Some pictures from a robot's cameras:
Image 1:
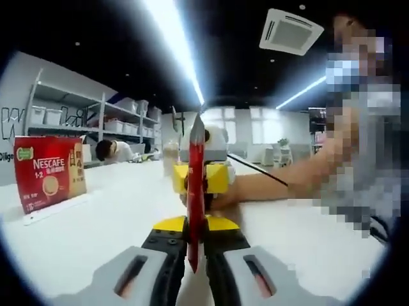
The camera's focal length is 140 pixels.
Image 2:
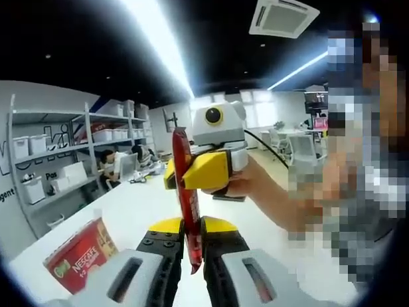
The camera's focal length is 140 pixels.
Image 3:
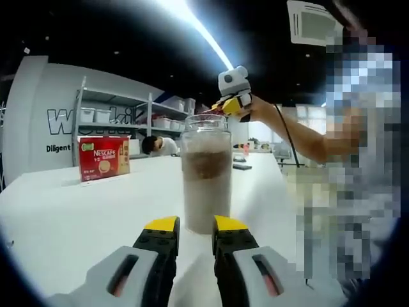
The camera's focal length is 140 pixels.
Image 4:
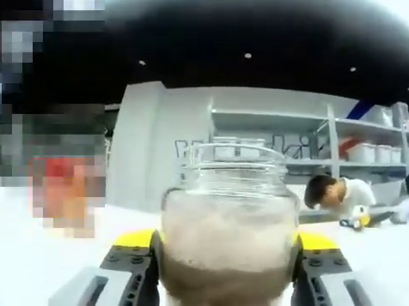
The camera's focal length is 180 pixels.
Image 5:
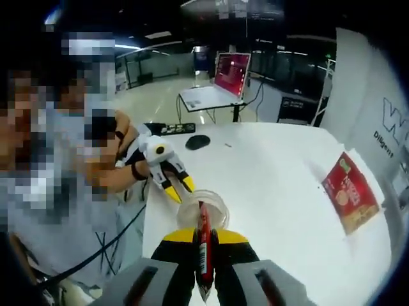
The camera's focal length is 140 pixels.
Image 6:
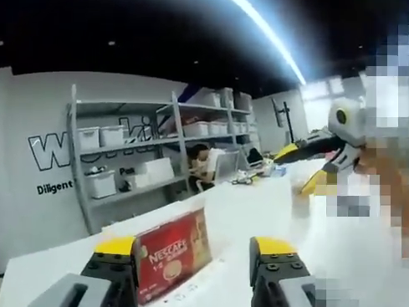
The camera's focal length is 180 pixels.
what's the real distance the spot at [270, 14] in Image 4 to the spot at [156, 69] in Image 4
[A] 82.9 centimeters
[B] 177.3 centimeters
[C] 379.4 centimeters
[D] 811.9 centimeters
[B]

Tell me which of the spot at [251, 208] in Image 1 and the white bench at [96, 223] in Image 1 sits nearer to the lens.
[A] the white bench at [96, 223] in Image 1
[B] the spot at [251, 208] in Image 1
[A]

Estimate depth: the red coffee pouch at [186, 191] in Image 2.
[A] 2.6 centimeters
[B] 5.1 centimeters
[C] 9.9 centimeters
[C]

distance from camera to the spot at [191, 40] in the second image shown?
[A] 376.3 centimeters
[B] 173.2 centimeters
[B]

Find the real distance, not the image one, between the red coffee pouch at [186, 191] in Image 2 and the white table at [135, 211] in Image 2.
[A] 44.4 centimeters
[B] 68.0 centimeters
[B]

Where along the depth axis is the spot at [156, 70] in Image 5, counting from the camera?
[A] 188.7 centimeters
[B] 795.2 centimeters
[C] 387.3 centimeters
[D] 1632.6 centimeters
[C]

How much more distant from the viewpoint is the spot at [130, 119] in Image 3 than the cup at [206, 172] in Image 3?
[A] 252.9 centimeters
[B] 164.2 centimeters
[A]

